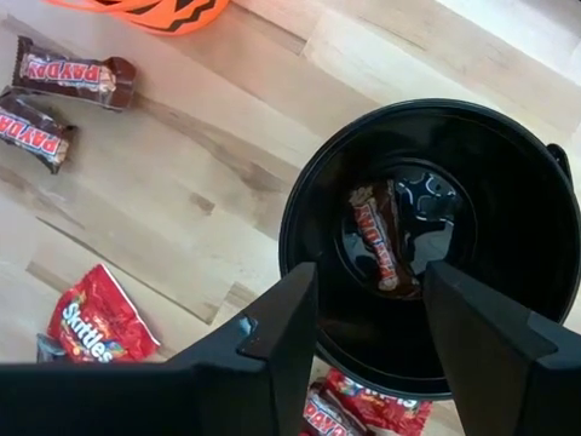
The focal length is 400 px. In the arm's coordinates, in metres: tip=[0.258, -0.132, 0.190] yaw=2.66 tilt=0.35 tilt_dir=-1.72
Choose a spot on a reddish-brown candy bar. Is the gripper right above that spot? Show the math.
Reddish-brown candy bar: at (372, 199)
Where the gripper would land: (389, 235)
Offset right in the image ~ -0.012 m
Offset up in the image ~ 0.025 m
Image right, in the arm's axes = (cos(yaw), sin(yaw)) = (cos(2.66), sin(2.66)) = (-0.886, 0.463)
Image up, in the arm's axes = (-sin(yaw), cos(yaw)) = (-0.463, -0.886)
Move = offset right * image right + offset up * image up = -0.012 * (-0.886, 0.463) + 0.025 * (-0.463, -0.886) = (-0.001, -0.028) m
New position = tip + move = (0.258, -0.132) + (-0.001, -0.028) = (0.257, -0.160) m
Distance to move = sqrt((-0.001)**2 + (-0.028)**2) = 0.028 m
Lined up (within 0.02 m)? 0.028 >= 0.02, so no
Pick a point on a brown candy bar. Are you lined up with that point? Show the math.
Brown candy bar: at (92, 80)
Where the gripper would land: (389, 235)
Offset right in the image ~ -0.217 m
Offset up in the image ~ 0.113 m
Image right, in the arm's axes = (cos(yaw), sin(yaw)) = (cos(2.66), sin(2.66)) = (-0.886, 0.463)
Image up, in the arm's axes = (-sin(yaw), cos(yaw)) = (-0.463, -0.886)
Move = offset right * image right + offset up * image up = -0.217 * (-0.886, 0.463) + 0.113 * (-0.463, -0.886) = (0.140, -0.201) m
New position = tip + move = (0.258, -0.132) + (0.140, -0.201) = (0.398, -0.333) m
Distance to move = sqrt(0.140**2 + (-0.201)**2) = 0.245 m
Lined up (within 0.02 m)? 0.245 >= 0.02, so no
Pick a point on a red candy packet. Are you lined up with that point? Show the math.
Red candy packet: at (97, 326)
Where the gripper would land: (389, 235)
Offset right in the image ~ -0.228 m
Offset up in the image ~ -0.074 m
Image right, in the arm's axes = (cos(yaw), sin(yaw)) = (cos(2.66), sin(2.66)) = (-0.886, 0.463)
Image up, in the arm's axes = (-sin(yaw), cos(yaw)) = (-0.463, -0.886)
Move = offset right * image right + offset up * image up = -0.228 * (-0.886, 0.463) + (-0.074) * (-0.463, -0.886) = (0.236, -0.040) m
New position = tip + move = (0.258, -0.132) + (0.236, -0.040) = (0.494, -0.172) m
Distance to move = sqrt(0.236**2 + (-0.040)**2) = 0.239 m
Lined up (within 0.02 m)? 0.239 >= 0.02, so no
